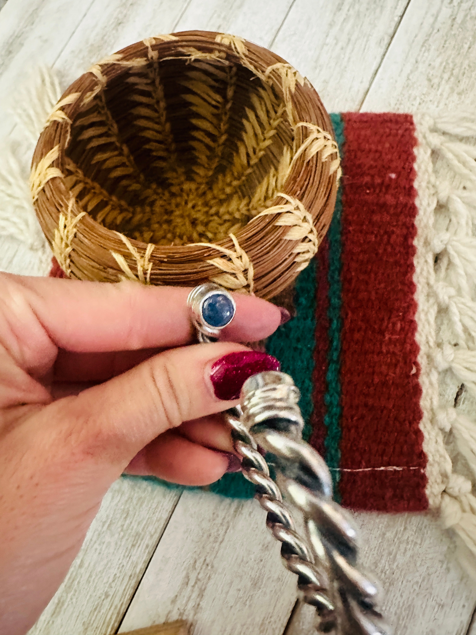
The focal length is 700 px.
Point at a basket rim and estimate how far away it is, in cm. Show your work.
Position in the image: (247, 232)
Endpoints: (34, 166), (331, 130)
Size in pixels = √((331 - 34)² + (166 - 130)²) = 299 px
True size ≈ 12.3 cm
Depth = focal length · true size / size in pixels = 700 · 12.3 / 299 = 28.8 cm
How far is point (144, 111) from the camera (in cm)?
35.1
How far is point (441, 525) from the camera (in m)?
0.355
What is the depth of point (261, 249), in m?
0.277
